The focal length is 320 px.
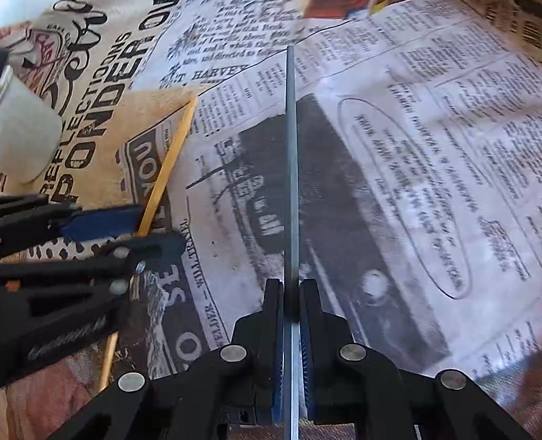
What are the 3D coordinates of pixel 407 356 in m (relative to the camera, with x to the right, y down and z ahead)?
(0.064, 0.065, 0.134)

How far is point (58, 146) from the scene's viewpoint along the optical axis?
26.7cm

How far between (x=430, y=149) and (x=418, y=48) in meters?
0.088

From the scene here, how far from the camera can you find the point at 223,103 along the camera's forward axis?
0.709ft

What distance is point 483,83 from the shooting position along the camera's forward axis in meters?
0.165

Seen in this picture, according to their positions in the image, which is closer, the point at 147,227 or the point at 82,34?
the point at 147,227

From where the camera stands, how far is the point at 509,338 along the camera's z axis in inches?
4.70

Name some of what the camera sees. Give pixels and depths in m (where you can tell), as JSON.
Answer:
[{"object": "grey chopstick", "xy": [290, 158]}, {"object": "yellow chopstick", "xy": [164, 169], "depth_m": 0.202}, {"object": "white cup", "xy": [20, 137], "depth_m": 0.224}]

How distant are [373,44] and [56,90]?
362 mm

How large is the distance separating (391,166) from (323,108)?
0.057m

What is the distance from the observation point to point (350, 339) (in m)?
0.088

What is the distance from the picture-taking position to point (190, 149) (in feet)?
0.687

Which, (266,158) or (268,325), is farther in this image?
(266,158)

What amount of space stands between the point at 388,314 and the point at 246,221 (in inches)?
3.53

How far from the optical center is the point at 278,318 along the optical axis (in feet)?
0.321

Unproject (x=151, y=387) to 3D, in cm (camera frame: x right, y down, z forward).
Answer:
(-3.0, 4.1, 6.8)

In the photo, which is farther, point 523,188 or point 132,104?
point 132,104

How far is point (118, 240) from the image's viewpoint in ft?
0.463
